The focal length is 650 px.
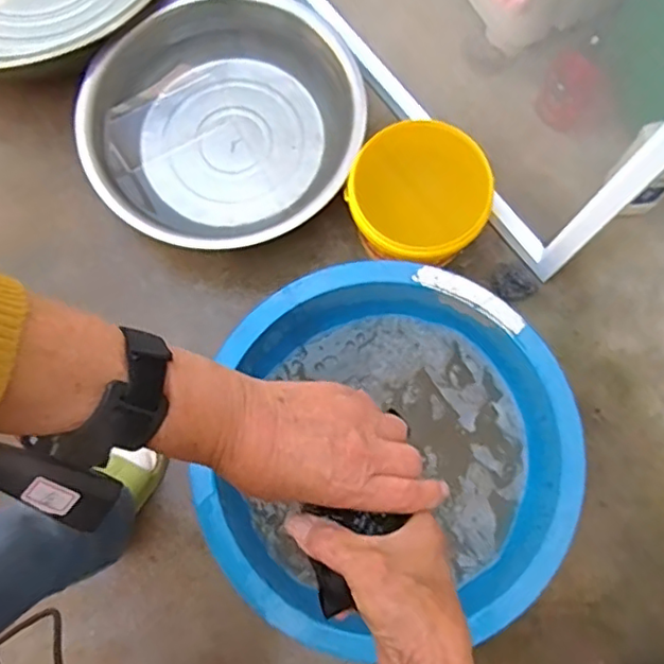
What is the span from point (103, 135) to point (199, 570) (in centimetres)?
76.3

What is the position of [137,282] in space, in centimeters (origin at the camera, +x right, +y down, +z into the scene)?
(-35.1, -8.9, 116.6)

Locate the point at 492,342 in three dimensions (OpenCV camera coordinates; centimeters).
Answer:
(26.6, 1.7, 107.1)

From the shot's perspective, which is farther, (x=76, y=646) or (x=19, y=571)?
(x=76, y=646)

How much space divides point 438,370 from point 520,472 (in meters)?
0.207

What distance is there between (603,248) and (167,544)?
918mm

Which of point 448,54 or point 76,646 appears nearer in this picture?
point 76,646

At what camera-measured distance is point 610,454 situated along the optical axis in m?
1.107

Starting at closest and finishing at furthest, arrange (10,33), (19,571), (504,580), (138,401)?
(138,401), (19,571), (504,580), (10,33)

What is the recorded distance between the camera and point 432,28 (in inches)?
49.61

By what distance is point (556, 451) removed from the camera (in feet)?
3.195

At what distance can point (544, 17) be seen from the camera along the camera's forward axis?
1135mm

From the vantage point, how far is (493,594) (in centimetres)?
93.0

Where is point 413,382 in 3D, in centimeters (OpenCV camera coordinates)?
(13.5, 8.4, 107.8)

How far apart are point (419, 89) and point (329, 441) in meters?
1.112

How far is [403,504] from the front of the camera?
364 mm

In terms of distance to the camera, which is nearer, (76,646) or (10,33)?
(76,646)

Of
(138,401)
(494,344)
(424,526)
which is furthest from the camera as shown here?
(494,344)

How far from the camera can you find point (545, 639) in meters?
1.059

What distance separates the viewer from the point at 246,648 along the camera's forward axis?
3.429 ft

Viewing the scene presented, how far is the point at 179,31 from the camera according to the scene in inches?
45.15

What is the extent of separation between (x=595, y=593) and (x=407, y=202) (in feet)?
2.327

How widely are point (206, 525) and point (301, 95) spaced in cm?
77.8
